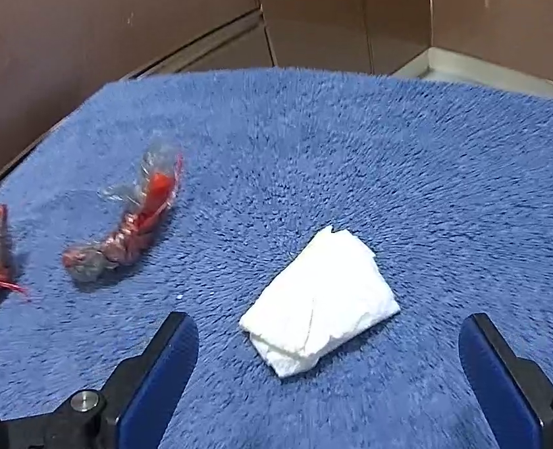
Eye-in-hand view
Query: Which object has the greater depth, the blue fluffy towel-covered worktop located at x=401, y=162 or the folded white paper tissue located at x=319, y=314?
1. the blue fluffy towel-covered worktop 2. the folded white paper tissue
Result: 1.
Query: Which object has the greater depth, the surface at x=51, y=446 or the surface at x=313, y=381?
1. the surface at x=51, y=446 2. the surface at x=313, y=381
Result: 2.
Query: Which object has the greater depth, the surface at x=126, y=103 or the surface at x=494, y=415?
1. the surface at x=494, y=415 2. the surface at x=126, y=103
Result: 2.
